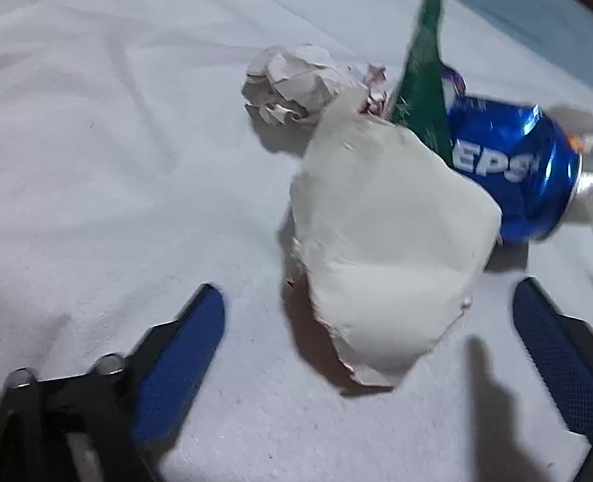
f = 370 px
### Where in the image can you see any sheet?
(64, 163)

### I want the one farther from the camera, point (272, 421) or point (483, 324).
point (483, 324)

